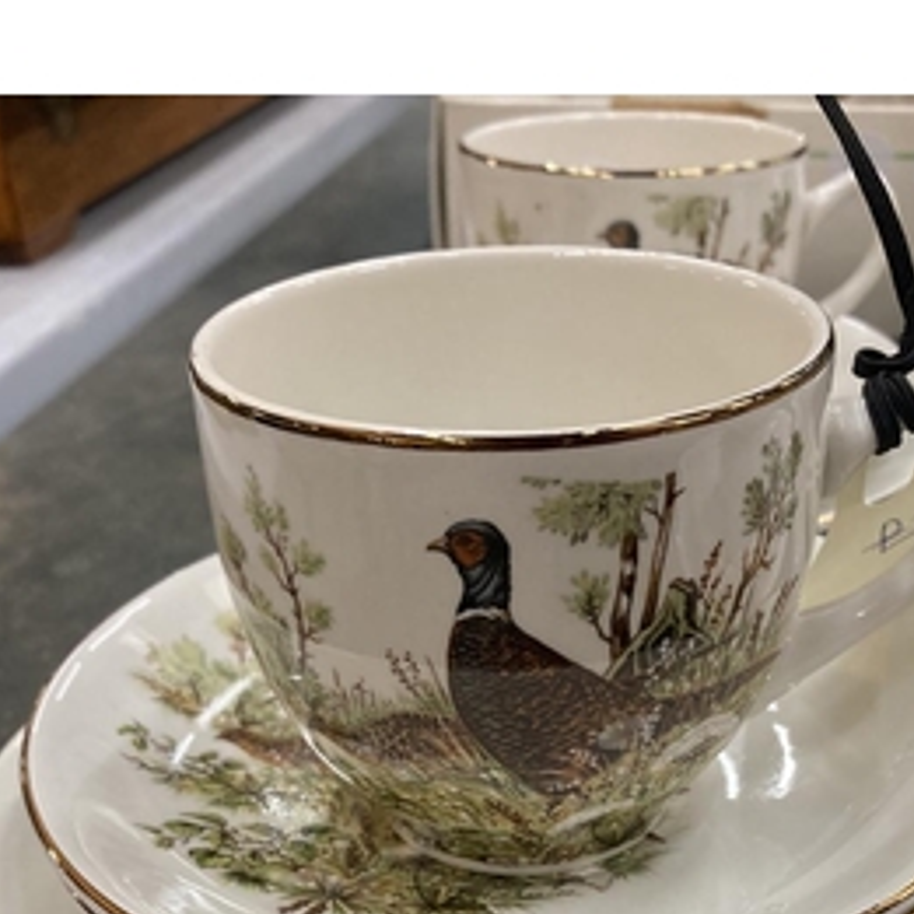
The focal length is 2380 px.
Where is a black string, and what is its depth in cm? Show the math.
Pixel: (908, 295)
Opposite edges: (835, 99), (908, 428)
Apparent span = sqrt((908 - 835)**2 + (428 - 99)**2) = 337 px
True span ~ 4.8 cm
Depth = focal length * true span / apparent span = 2380 * 4.8 / 337 = 33.9 cm
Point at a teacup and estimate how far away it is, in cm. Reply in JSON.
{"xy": [541, 530], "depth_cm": 30.9}
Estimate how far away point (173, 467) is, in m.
0.547
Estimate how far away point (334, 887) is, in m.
0.332
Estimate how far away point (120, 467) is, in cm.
54.8
